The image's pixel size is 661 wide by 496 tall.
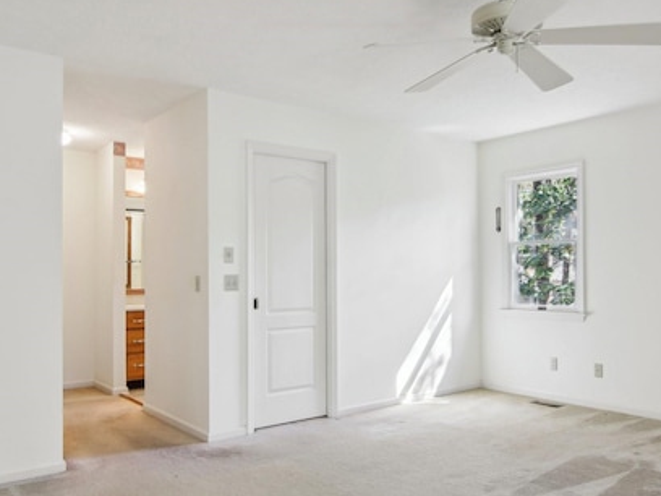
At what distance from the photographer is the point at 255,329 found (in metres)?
4.50

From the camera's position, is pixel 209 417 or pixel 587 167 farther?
pixel 587 167

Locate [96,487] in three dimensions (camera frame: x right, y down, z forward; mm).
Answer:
(-1318, 1346, 3386)

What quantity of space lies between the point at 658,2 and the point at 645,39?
574mm

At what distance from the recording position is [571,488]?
10.7 ft

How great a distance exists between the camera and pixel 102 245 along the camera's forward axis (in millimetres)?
6254

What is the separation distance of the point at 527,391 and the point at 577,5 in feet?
12.4

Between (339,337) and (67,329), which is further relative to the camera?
(67,329)

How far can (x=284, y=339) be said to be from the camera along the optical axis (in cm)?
470

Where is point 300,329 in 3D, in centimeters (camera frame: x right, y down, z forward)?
(-24, 66, 480)

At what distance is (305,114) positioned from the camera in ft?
15.8

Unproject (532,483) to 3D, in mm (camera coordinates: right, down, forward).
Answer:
(1134, 1325, 3357)

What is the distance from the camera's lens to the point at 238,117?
4.47 meters

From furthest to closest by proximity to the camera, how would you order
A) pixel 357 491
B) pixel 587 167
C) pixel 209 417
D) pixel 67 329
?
pixel 67 329, pixel 587 167, pixel 209 417, pixel 357 491

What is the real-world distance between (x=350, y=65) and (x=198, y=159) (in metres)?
1.37

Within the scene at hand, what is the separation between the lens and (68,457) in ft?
12.8

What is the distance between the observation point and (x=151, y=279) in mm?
5037

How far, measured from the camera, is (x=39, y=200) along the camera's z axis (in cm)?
361

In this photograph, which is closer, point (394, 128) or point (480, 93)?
point (480, 93)

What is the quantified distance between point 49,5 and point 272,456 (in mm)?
2902

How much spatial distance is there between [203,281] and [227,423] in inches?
41.0

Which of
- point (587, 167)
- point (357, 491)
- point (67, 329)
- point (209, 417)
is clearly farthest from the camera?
point (67, 329)

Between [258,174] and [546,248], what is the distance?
2841 mm
